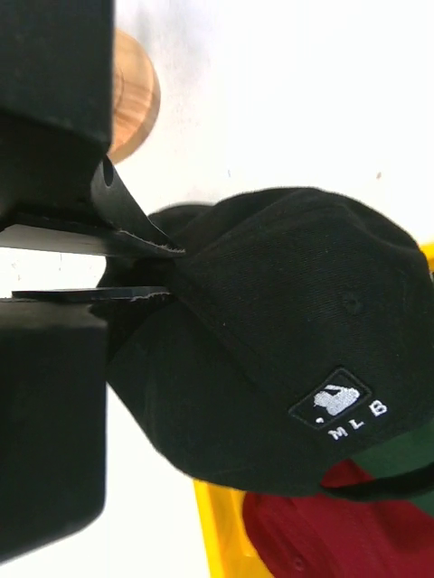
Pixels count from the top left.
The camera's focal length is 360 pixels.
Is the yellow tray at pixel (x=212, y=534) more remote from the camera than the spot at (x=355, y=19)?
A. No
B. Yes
A
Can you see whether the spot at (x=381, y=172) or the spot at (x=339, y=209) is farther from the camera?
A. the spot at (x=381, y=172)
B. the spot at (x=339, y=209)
A
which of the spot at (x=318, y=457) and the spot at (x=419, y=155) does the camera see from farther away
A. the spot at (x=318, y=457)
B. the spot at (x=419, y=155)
B
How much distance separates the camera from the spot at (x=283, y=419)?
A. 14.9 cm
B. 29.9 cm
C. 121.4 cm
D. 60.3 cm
A
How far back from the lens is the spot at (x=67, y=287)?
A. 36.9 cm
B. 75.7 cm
A
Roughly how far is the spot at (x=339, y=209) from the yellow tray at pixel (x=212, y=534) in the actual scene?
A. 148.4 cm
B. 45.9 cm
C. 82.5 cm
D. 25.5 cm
D
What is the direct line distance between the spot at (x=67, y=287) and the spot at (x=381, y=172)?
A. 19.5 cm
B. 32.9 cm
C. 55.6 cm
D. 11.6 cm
B
